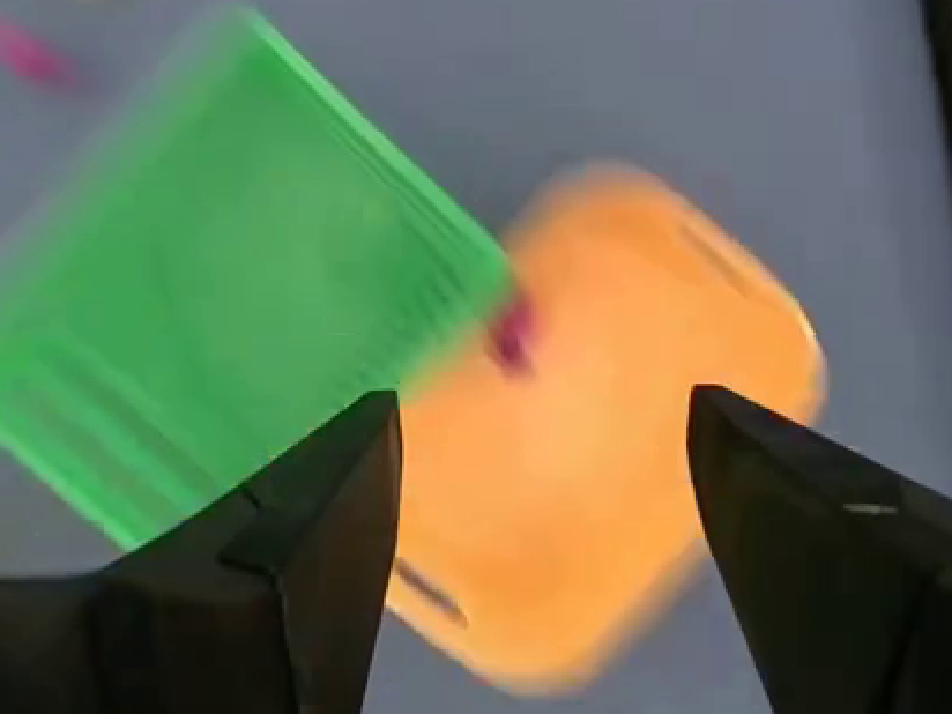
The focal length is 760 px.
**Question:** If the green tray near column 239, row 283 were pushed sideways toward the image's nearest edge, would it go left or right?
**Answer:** left

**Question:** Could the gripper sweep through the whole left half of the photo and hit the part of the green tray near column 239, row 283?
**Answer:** yes

